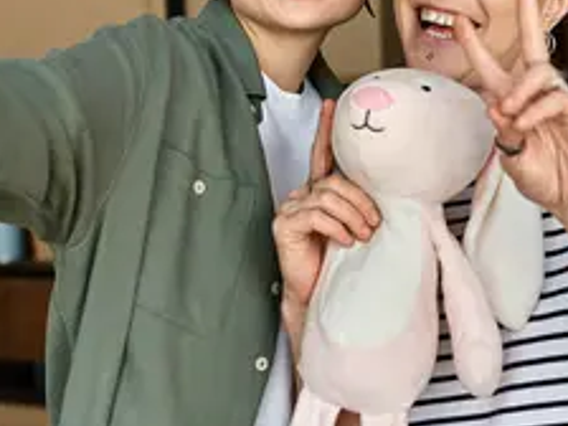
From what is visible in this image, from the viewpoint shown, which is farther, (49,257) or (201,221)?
(49,257)

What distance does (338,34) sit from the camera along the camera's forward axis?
2578mm

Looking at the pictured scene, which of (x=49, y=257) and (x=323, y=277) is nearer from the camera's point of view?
(x=323, y=277)

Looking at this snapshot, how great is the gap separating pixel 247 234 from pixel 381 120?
18 cm

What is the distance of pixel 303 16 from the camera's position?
3.87 ft

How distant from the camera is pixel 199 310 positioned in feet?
3.71

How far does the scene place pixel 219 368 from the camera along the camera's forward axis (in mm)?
1143

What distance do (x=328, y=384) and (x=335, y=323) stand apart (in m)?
0.06

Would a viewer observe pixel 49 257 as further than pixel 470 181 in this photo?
Yes

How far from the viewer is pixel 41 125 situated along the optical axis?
0.94 metres

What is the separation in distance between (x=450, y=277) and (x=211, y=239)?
0.20 m

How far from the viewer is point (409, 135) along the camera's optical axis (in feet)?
3.44

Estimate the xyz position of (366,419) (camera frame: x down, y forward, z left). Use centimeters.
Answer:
(17, 111, -7)

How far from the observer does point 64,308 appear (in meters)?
1.16

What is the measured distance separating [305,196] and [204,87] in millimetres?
132

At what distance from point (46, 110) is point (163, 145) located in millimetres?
175

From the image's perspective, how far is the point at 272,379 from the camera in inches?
47.5

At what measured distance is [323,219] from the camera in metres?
1.08

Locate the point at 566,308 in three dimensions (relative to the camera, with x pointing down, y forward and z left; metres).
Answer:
(0.08, 1.17, -0.25)

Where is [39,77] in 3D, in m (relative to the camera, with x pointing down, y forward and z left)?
(-0.10, 0.96, 0.18)

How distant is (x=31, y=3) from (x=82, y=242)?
1.83m
